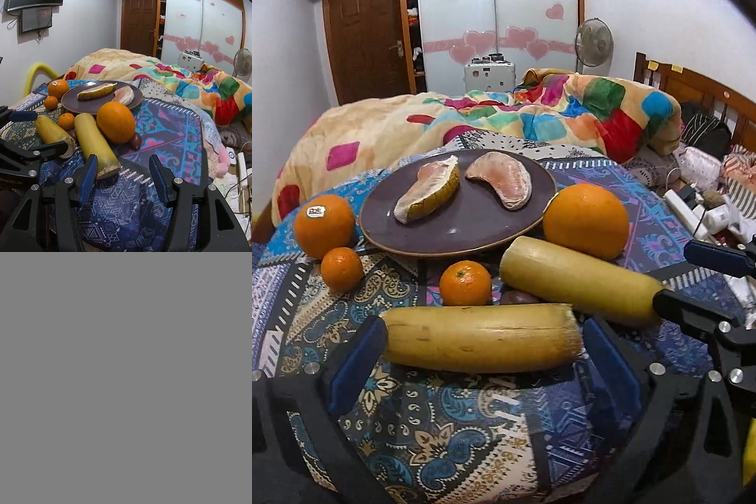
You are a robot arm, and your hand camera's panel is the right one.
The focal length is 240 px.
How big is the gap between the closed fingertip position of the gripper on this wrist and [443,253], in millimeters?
49

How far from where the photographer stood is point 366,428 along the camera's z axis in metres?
0.089

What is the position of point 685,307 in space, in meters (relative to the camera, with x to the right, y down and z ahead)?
(0.096, 0.029, 0.096)

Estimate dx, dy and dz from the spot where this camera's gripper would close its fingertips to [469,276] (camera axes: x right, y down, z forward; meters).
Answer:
(-0.010, -0.019, 0.009)

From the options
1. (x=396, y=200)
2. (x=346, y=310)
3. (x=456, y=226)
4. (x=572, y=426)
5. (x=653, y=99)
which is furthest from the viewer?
(x=653, y=99)

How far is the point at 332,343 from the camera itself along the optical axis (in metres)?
0.125

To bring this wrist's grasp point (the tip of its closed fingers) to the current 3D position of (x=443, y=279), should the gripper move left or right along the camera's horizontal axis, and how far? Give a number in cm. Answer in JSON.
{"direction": "left", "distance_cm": 2.6}

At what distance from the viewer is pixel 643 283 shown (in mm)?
126

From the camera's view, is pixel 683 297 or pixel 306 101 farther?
pixel 306 101

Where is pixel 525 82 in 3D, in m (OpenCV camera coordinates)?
(0.123, -0.821, 0.943)

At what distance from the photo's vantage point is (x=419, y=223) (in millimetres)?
205

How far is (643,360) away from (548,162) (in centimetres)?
27.1

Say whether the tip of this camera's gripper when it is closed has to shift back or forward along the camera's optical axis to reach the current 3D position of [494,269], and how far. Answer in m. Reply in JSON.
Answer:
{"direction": "forward", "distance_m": 0.045}

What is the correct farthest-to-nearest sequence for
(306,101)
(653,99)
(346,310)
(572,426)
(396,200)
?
(306,101)
(653,99)
(396,200)
(346,310)
(572,426)

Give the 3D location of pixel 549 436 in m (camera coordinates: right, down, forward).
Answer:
(0.025, 0.092, 0.092)

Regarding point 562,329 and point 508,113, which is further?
point 508,113

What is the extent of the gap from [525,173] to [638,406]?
0.212 metres

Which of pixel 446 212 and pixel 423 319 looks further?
pixel 446 212

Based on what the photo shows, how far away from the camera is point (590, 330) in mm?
101

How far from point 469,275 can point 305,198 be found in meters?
0.596

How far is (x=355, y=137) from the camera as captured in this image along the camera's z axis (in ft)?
1.560

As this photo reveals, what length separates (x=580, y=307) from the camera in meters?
0.135

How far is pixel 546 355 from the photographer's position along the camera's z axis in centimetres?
10.3

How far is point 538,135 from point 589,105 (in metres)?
0.283

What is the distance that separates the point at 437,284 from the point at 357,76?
9.031ft

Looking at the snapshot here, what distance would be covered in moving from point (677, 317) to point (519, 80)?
6.985 ft

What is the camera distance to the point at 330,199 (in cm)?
17.3
